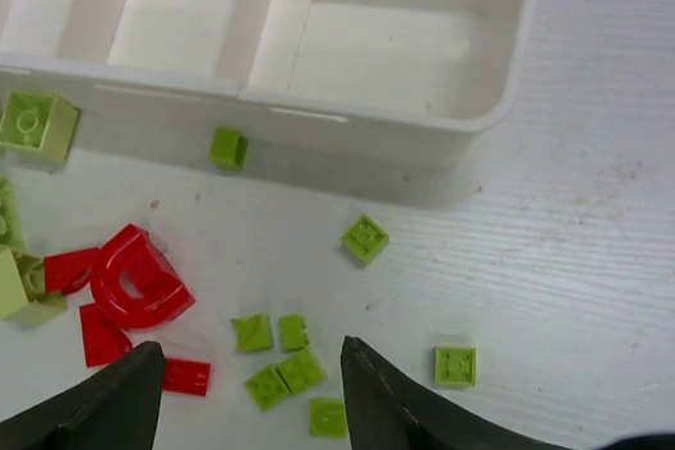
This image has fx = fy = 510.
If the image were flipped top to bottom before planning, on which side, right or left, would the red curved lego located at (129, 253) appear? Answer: left
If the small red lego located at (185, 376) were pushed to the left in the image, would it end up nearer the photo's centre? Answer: no
